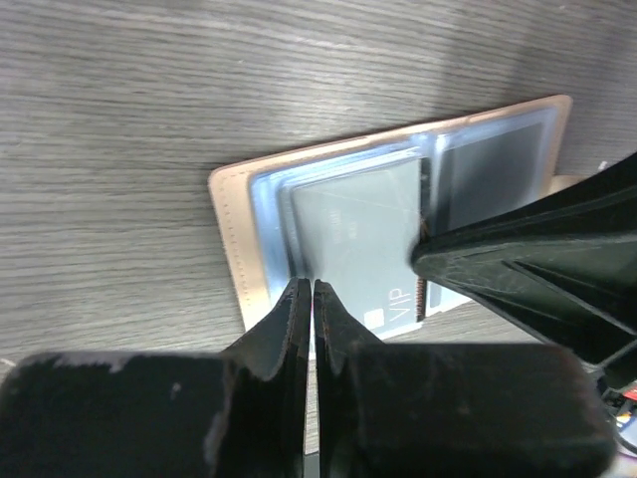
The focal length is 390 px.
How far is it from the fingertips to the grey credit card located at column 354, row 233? 0.029 meters
